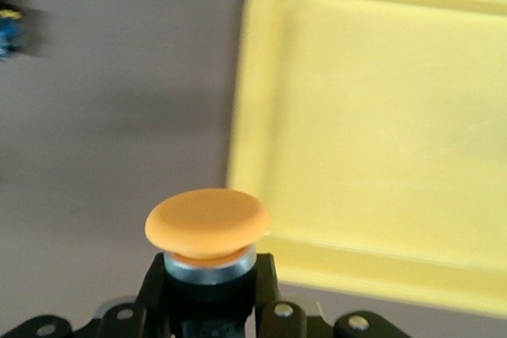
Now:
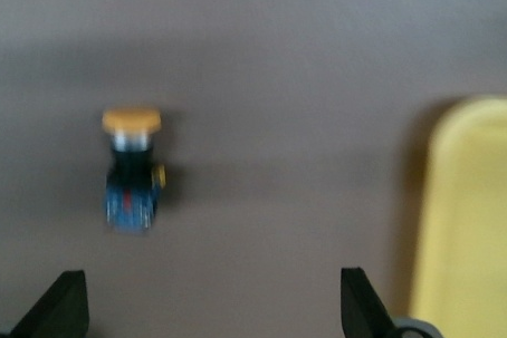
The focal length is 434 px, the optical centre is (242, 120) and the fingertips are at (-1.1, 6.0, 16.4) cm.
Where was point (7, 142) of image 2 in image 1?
out of view
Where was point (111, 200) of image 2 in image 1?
out of view
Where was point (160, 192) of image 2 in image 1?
[17, 31]
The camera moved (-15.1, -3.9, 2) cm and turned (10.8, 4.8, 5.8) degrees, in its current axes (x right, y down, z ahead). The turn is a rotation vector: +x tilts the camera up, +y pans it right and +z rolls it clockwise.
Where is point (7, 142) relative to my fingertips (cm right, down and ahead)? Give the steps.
Match in image 1: out of view, so can't triangulate
Estimated depth ≈ 31.2 cm
Right of the camera ≈ -17.1 cm
Down from the camera ≈ 1.6 cm
From the fingertips = (right, down, depth) - fingertips = (-17.1, 1.6, 31.2) - (-1.1, 6.0, 16.4) = (-16.0, -4.4, 14.8) cm
Between the fingers? no
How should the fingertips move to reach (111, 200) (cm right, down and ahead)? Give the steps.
Match in image 1: out of view, so can't triangulate
Estimated depth ≈ 28.8 cm
Right of the camera = (x - centre x) * depth / focal length = (111 - 242) * 28.8 / 434 = -8.7 cm
Down from the camera = (y - centre y) * depth / focal length = (200 - 120) * 28.8 / 434 = 5.3 cm
From the fingertips = (right, down, depth) - fingertips = (-8.7, 5.3, 28.8) - (-1.1, 6.0, 16.4) = (-7.6, -0.7, 12.4) cm
Between the fingers? no
